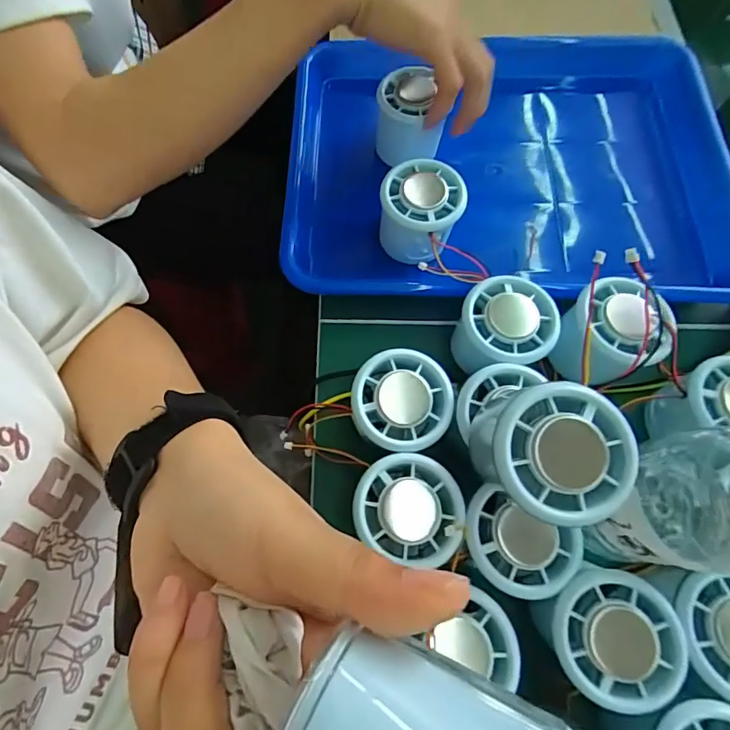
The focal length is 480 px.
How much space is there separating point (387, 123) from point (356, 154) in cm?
16.1

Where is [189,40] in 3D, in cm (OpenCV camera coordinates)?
(-9.9, -18.3, 24.6)

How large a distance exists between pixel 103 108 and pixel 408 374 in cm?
24.3

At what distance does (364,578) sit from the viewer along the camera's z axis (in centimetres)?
12.7

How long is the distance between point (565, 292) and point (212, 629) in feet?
0.928

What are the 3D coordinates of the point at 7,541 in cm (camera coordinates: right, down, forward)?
(-16.3, 7.9, 21.6)

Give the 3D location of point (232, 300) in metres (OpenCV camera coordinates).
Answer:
(-0.222, -0.110, 0.774)

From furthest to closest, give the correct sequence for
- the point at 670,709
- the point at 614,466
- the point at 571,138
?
the point at 571,138
the point at 670,709
the point at 614,466

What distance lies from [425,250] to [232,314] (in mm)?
528

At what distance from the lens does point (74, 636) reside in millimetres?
280

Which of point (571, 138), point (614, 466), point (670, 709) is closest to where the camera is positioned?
point (614, 466)

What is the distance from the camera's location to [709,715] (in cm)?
24.0

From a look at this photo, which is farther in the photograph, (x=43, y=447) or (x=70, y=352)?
(x=70, y=352)

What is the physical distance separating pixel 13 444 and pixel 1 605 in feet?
0.245

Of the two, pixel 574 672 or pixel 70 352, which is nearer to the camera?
pixel 574 672

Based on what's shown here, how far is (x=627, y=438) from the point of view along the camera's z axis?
0.699 ft

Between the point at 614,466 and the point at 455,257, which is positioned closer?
the point at 614,466

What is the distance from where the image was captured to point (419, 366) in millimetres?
282

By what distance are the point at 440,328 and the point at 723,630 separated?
212 mm

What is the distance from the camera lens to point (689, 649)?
0.806 feet

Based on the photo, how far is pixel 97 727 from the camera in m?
0.315

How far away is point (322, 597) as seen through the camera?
0.132 m

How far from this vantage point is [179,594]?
15.8 cm
